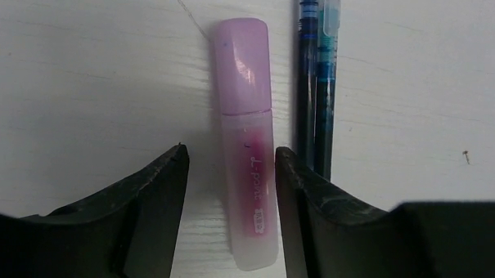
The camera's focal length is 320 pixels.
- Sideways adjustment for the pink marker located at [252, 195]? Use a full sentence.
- Laterally, the pink marker located at [252, 195] lies away from the gripper tips by 10 millimeters to the right.
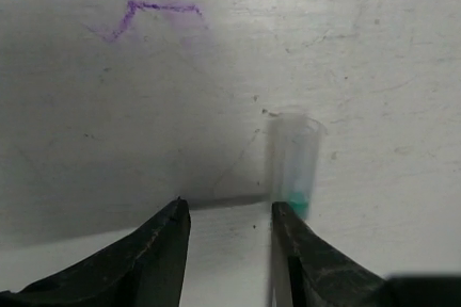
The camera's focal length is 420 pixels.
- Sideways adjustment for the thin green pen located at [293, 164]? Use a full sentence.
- Laterally, the thin green pen located at [293, 164] lies away from the gripper tips by 24 millimeters to the right.
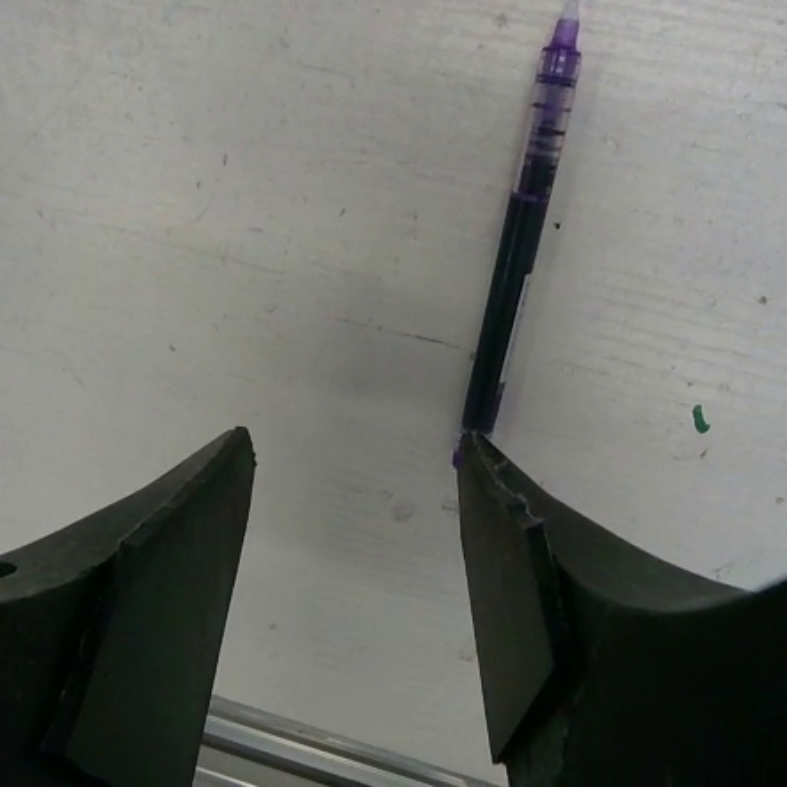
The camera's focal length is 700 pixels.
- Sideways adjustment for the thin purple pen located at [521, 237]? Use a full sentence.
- Laterally, the thin purple pen located at [521, 237] lies away from the gripper tips by 40 millimeters to the right.
